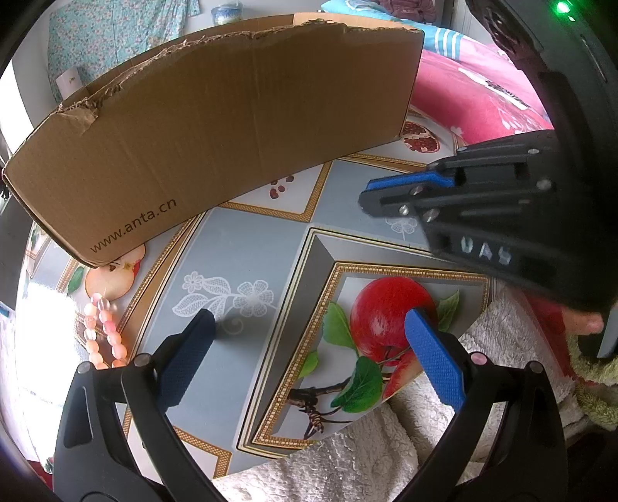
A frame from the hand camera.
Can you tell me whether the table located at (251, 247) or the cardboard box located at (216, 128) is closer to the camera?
the cardboard box
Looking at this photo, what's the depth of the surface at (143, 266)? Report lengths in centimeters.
13.2 cm
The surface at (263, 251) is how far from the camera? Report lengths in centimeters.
13.8 cm
